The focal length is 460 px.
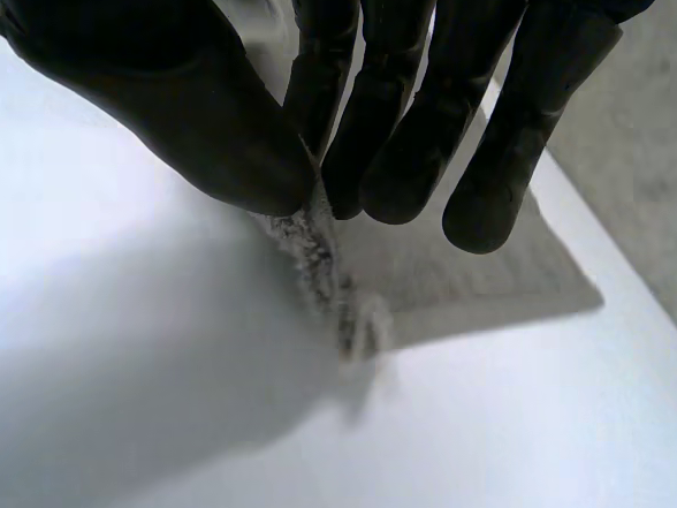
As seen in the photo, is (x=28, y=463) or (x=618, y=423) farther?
(x=618, y=423)

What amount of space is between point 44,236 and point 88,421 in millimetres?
110

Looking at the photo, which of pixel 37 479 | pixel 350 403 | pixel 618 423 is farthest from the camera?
pixel 618 423

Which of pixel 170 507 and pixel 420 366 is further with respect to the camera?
pixel 420 366

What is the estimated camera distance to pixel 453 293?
0.384 meters

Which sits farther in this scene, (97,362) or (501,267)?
(501,267)

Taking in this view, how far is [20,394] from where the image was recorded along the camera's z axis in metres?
0.225

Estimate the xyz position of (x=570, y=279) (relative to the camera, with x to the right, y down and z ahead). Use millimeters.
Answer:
(240, 26, 470)

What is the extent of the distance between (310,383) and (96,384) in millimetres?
126

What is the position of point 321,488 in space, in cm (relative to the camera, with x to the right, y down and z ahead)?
(-1.0, 14.0, 26.9)

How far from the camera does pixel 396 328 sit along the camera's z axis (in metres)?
0.344

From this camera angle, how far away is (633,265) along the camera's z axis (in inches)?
21.95

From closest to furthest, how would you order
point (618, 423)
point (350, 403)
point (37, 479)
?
point (37, 479), point (350, 403), point (618, 423)

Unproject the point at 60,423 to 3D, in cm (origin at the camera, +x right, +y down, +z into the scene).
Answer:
(-14.1, 8.6, 22.7)

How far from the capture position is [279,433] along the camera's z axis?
273 mm

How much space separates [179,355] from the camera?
267mm

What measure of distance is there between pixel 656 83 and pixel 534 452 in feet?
1.466

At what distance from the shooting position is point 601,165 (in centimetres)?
57.3

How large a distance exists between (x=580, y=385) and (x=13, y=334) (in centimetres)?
43.5

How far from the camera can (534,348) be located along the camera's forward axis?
404 mm

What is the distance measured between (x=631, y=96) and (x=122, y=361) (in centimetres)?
60.8

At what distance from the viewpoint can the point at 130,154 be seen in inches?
12.11

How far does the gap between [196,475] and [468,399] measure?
8.03 inches
